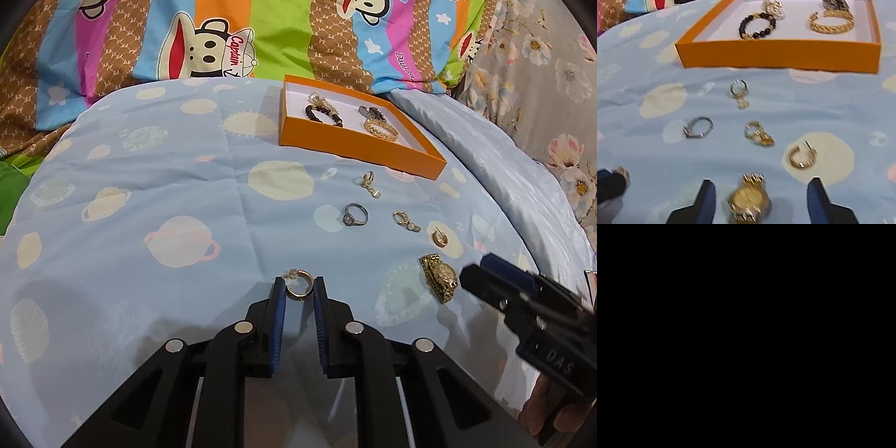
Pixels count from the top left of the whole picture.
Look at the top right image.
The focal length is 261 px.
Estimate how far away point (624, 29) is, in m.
0.445
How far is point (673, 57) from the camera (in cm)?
30.8
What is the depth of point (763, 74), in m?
0.245
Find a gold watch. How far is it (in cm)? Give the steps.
Location: (748, 205)
Edge pixels: (730, 208), (770, 203)
Span in pixels = √((770 − 730)² + (208 − 203)²) = 40 px
Physical span ≈ 2.3 cm
Distance = focal length × physical span ÷ span in pixels = 261 × 2.3 ÷ 40 = 15.0 cm
